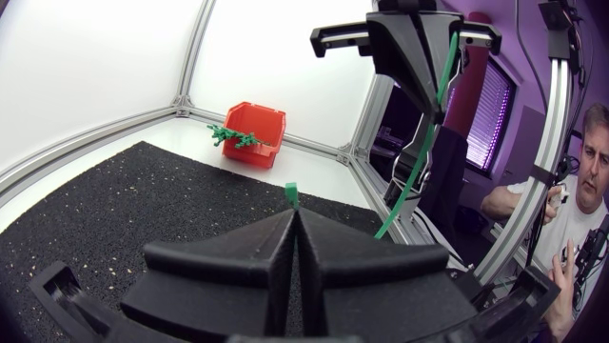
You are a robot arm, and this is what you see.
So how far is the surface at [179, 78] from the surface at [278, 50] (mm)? I'd say 396 millimetres.
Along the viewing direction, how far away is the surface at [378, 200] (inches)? It's 19.1 inches away.
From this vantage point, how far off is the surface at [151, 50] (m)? It's about 0.484 metres away.
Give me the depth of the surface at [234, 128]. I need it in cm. About 59.6 centimetres.
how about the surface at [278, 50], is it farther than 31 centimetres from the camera Yes
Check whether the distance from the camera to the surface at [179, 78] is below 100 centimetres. Yes
